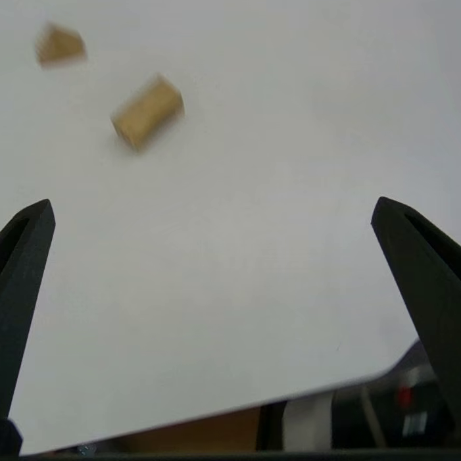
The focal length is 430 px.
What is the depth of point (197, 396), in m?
0.33
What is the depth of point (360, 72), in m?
0.40
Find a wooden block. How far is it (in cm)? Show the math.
Location: (154, 106)
Edge pixels: (122, 137), (175, 89)
Apparent size = sqrt((175 - 122)^2 + (137 - 89)^2) = 72 px
Actual size: about 6.5 cm
Depth = focal length * actual size / apparent size = 430 * 6.5 / 72 = 38.8 cm
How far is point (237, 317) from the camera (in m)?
0.35
